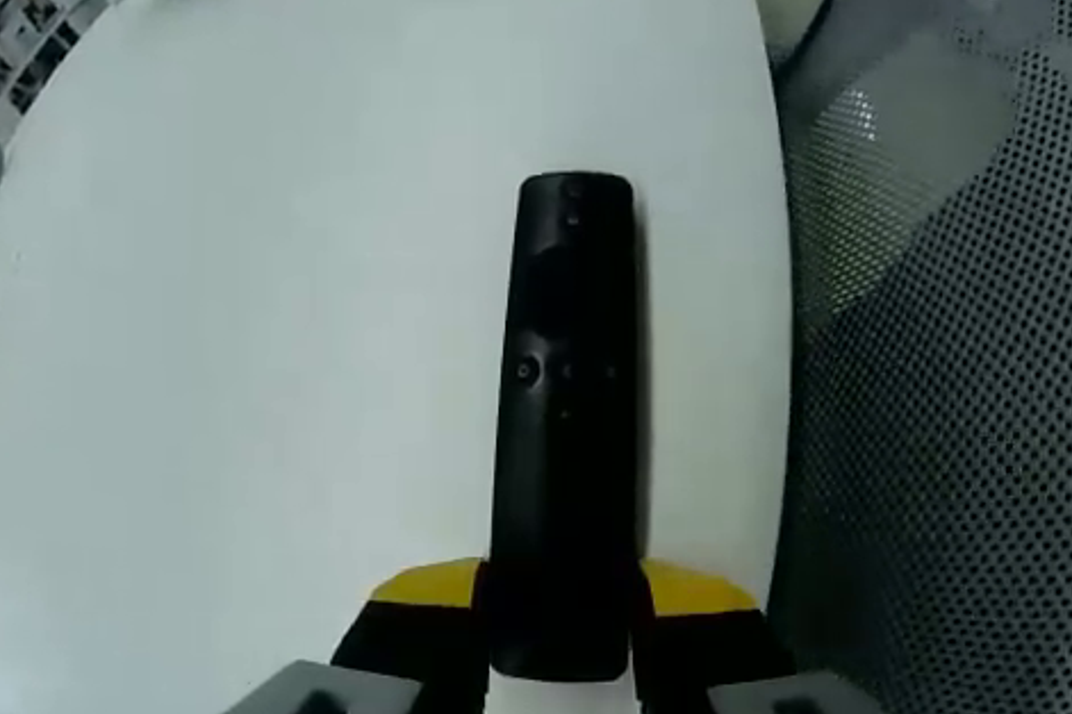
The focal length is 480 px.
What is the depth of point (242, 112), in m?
0.211
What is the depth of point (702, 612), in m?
0.078
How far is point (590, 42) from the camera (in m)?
0.202
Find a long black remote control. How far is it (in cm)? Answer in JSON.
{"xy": [558, 585], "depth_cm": 10.0}
